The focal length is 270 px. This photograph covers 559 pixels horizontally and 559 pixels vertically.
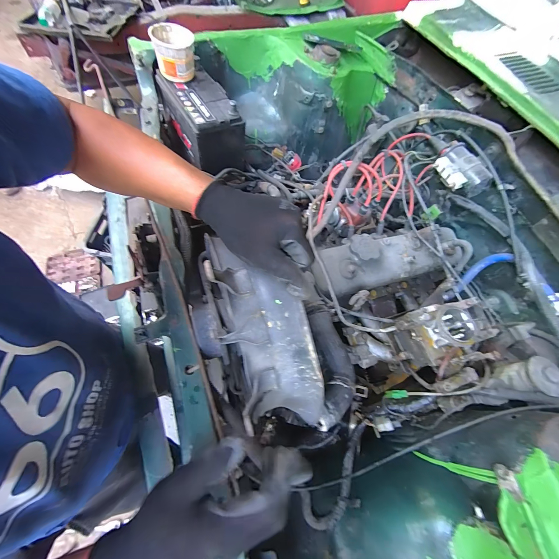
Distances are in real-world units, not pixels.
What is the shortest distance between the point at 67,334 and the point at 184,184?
7.43 inches

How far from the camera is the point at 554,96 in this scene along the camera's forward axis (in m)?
0.542

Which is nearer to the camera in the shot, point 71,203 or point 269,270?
point 269,270

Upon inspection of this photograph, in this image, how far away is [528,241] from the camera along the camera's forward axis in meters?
0.547

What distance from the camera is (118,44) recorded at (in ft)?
4.757

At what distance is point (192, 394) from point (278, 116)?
79.3cm

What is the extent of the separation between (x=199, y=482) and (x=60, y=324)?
192mm

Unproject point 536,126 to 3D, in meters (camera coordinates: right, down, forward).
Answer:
(0.507, -0.303, 0.525)

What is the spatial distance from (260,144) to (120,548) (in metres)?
0.885

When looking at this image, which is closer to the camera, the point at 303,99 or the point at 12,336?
the point at 12,336

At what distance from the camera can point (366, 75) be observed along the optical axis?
0.791 metres

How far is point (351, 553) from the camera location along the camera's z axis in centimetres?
44.3

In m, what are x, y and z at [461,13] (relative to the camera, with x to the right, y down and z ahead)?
(0.506, -0.737, 0.738)

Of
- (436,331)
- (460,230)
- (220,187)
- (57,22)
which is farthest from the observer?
(57,22)

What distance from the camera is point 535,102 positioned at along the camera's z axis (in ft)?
1.754

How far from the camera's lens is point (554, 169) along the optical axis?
1.843ft

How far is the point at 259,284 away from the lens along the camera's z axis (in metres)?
0.318

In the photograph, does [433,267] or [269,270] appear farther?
[433,267]

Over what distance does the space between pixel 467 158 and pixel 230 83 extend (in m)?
0.672

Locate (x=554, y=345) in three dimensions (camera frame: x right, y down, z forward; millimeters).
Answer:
(534, 129, 517)

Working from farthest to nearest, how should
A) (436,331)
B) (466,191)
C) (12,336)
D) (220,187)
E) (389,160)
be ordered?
(389,160) > (466,191) > (436,331) > (220,187) > (12,336)

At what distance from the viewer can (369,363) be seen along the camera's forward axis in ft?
1.841

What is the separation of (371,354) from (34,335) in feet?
1.767
